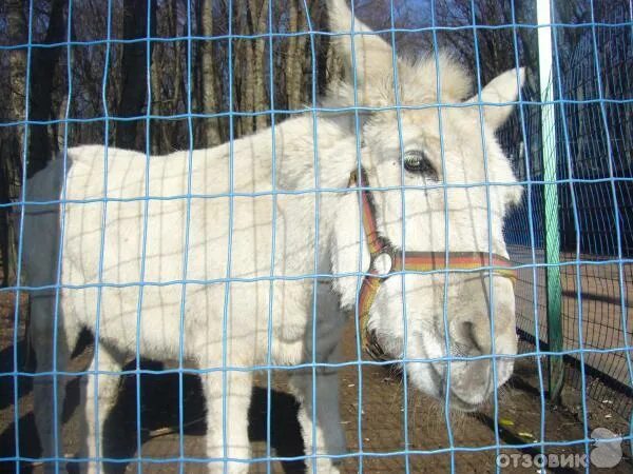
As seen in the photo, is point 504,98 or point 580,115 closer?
point 504,98

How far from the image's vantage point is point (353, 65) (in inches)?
75.0

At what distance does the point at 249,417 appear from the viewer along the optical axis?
447 centimetres

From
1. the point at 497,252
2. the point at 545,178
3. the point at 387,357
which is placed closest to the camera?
the point at 497,252

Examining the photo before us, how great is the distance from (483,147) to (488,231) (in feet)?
1.02

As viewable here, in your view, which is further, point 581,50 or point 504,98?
point 581,50

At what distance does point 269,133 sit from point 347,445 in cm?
238

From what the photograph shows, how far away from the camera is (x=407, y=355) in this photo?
1.86 metres

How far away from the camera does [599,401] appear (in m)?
4.09

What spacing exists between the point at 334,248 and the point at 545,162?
2.51 meters

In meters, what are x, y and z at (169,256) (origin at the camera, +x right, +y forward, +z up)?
(-0.79, 2.74, -0.10)

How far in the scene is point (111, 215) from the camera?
299cm

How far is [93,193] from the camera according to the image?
125 inches

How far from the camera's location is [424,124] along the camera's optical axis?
2039mm

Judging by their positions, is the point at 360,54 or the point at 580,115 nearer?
the point at 360,54

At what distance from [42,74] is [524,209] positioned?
24.0 ft

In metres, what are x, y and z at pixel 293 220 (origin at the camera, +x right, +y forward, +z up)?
(-0.11, 2.46, 0.08)

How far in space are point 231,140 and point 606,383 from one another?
12.7 ft

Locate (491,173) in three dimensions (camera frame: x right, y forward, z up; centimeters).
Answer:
(68, 199, 25)

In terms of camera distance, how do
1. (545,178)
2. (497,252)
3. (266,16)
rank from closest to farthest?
(497,252), (545,178), (266,16)

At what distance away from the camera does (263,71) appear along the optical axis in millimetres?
12109

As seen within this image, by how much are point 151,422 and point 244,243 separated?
104 inches

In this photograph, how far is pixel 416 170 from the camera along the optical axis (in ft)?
6.54
